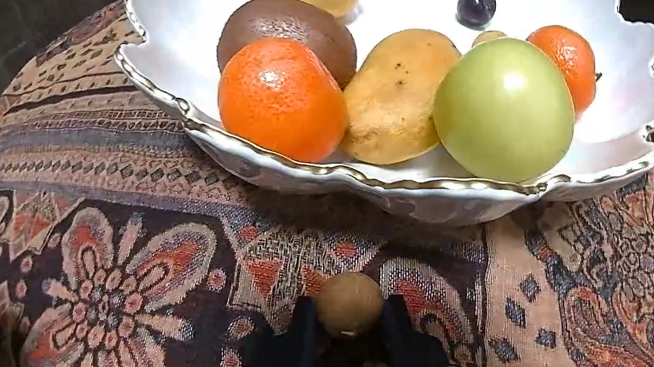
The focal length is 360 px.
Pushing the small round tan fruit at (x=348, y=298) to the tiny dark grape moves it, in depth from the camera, farther
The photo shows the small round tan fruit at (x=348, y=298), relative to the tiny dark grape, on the left.
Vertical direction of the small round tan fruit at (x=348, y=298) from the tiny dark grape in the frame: down
